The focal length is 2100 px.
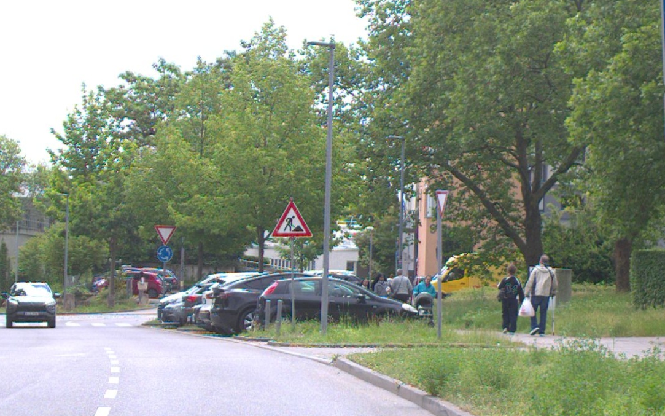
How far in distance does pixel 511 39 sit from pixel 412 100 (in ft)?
26.7

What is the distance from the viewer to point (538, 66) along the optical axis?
68789 millimetres

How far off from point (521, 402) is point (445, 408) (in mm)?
2638

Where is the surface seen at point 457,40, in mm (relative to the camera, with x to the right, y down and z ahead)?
(4327, -5740, 72941)

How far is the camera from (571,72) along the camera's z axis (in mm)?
66324

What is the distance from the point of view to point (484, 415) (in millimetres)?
18152

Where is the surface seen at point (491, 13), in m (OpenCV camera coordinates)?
(5.46, -6.65, 72.82)

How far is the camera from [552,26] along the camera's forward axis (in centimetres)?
6664

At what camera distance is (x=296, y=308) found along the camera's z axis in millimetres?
46856

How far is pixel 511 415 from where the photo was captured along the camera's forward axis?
17.3 metres

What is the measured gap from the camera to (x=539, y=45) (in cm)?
6726

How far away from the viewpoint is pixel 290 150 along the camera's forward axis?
63.7 m

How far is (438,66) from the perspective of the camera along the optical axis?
7685 centimetres

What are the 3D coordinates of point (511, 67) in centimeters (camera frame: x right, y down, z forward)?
(576, -450, 6802)

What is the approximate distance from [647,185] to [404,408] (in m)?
35.2
